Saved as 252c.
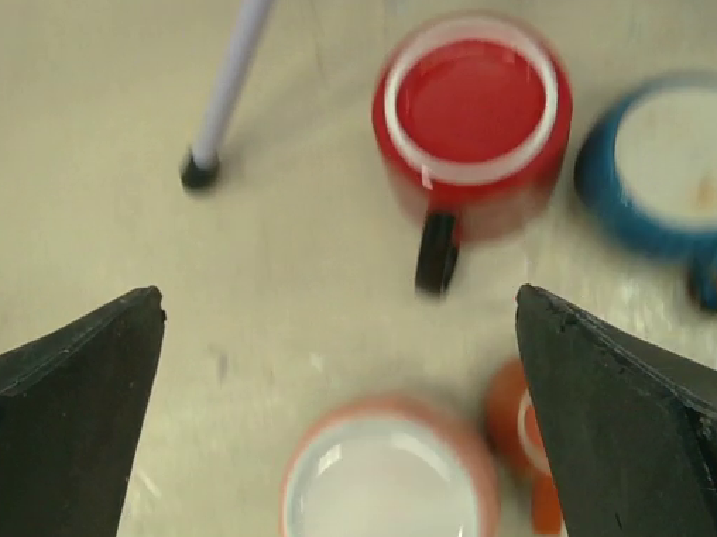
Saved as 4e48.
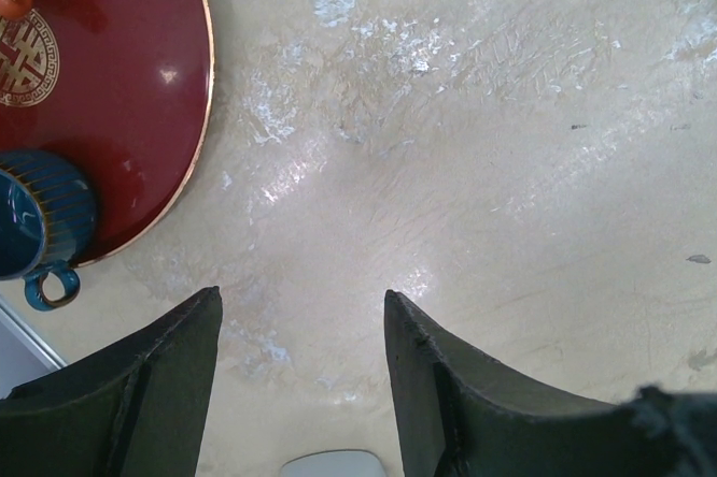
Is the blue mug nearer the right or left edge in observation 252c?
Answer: Right
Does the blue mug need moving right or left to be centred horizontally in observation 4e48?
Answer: Right
